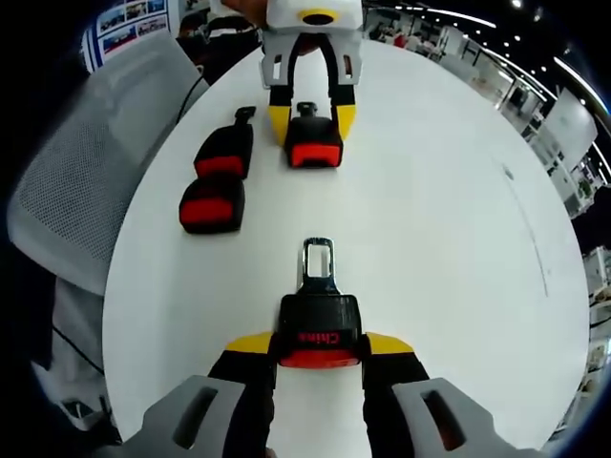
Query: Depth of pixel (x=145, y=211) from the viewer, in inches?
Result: 6
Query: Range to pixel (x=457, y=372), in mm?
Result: 112
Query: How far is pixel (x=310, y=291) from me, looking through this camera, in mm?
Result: 128
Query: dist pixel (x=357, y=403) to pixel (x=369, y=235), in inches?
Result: 5
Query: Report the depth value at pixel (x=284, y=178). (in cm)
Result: 19
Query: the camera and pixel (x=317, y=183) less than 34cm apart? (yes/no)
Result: yes
